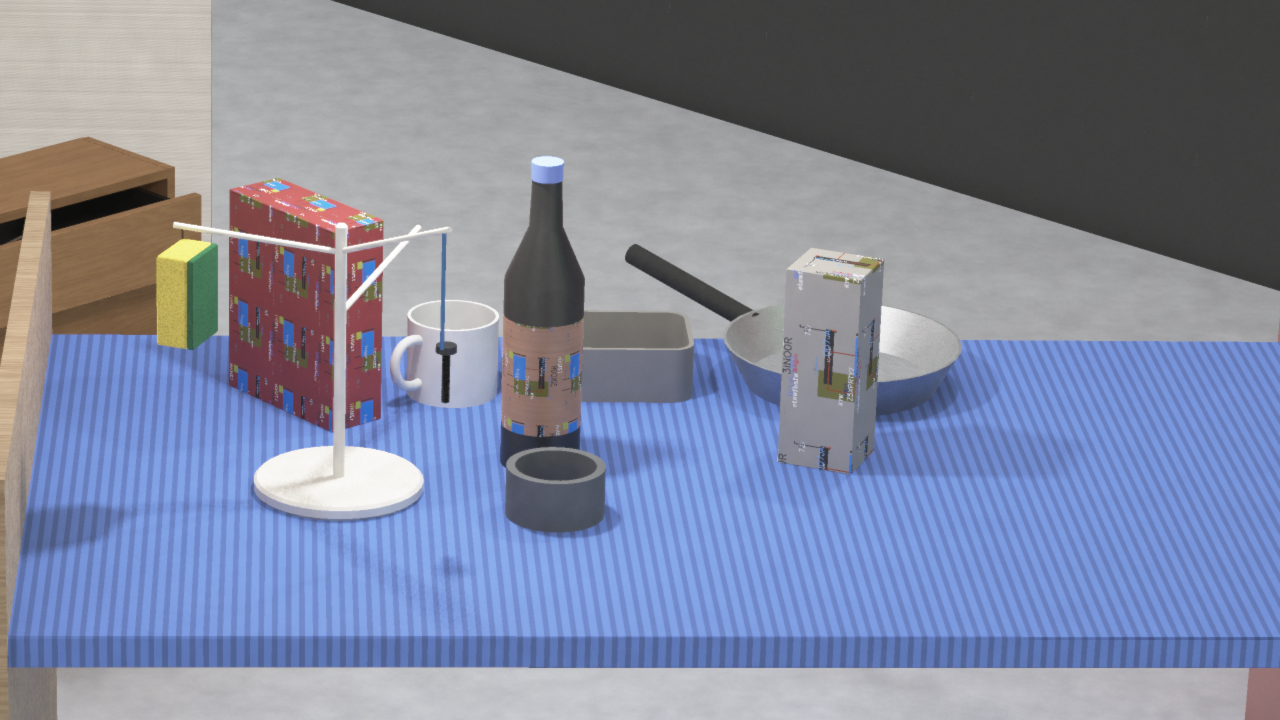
How far is the bottle at 542,327 from me, looking through this camera, in metres? Digits only.

4.23

i need the depth for the bolt at 446,353
Report lengths in metres. Digits only.

4.06

Camera distance of the box at 302,303, in metres? Digits only.

4.36

